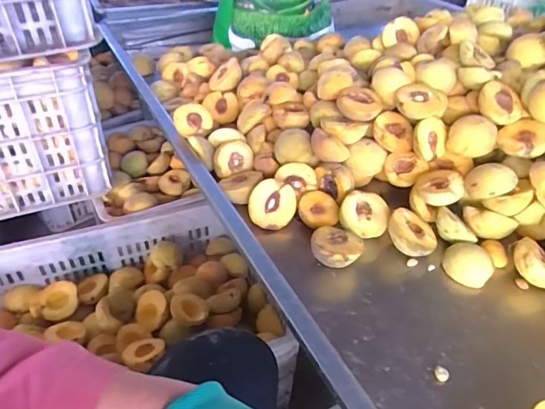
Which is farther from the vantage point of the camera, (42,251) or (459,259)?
(42,251)

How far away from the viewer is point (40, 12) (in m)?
0.619

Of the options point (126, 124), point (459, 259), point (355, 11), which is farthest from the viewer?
point (355, 11)

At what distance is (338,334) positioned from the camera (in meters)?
0.493

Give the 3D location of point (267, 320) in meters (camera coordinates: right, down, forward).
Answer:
(-0.009, 0.203, 0.753)

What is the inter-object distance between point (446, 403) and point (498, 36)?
0.662 meters

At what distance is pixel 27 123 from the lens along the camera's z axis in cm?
73.1

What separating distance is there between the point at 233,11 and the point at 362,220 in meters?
0.718

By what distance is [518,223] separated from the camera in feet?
1.961

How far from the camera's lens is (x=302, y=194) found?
64.6cm

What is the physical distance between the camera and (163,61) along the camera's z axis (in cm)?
97.5

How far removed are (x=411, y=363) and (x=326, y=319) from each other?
0.102 m

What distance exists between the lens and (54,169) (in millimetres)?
802

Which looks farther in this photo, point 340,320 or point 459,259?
point 459,259

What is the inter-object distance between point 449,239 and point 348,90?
0.933ft

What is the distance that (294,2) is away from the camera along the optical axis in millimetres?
1019

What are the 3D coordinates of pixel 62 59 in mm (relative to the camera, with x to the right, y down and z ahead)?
(-340, -235, 699)

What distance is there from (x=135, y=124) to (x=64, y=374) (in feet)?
2.973

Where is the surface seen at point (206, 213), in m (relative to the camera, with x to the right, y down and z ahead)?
(-0.136, 0.019, 0.889)

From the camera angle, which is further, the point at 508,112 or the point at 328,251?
the point at 508,112

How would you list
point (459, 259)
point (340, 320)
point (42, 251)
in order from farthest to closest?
1. point (42, 251)
2. point (459, 259)
3. point (340, 320)

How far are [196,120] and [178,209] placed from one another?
218 mm

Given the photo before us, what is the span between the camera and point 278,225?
622 millimetres
